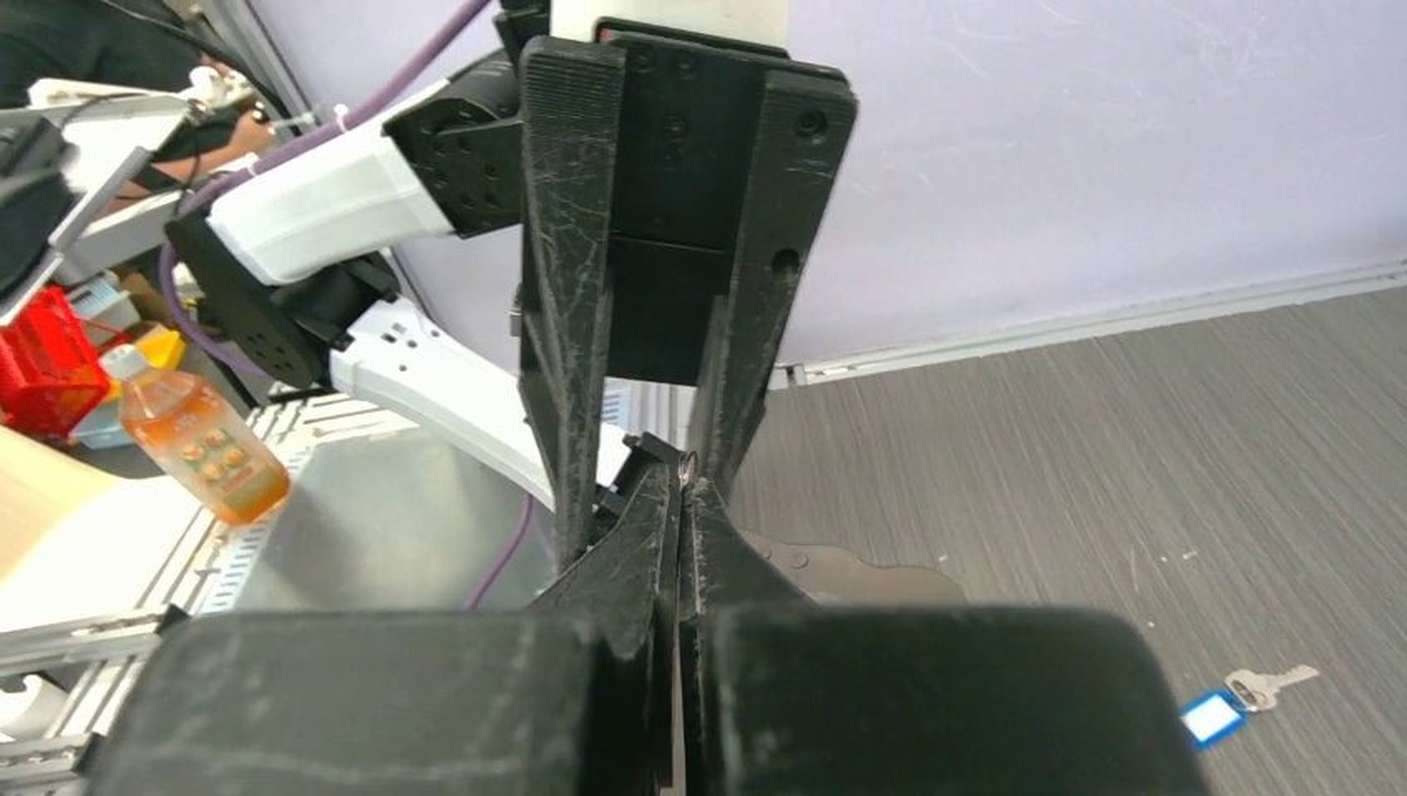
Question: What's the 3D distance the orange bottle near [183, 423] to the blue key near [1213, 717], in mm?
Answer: About 826 mm

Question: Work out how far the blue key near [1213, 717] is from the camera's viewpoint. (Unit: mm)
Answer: About 422 mm

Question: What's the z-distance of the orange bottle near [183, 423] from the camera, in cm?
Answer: About 64.9 cm

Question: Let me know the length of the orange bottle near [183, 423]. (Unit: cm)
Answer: About 20.0 cm

